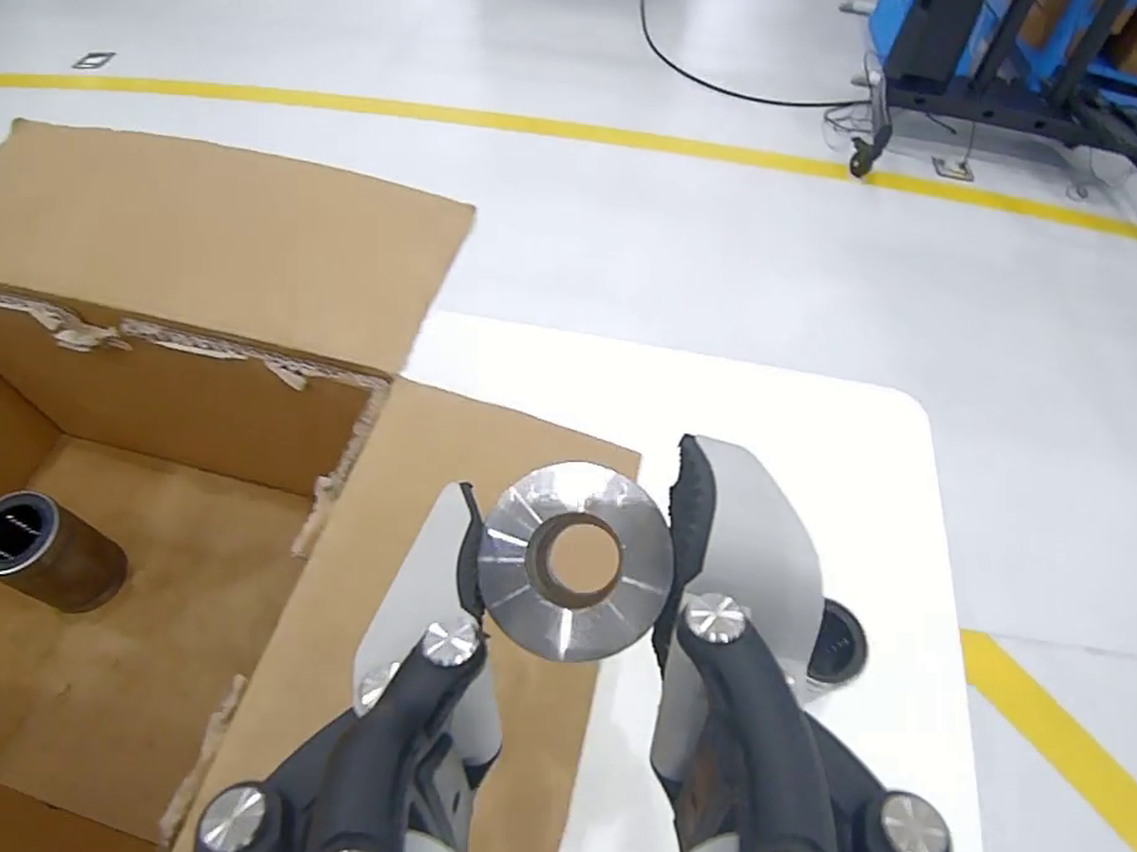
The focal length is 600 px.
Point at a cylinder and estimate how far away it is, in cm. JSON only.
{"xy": [46, 549], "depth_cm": 30.9}
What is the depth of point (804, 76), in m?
2.139
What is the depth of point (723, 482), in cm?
10.2
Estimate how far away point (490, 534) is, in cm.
11.2
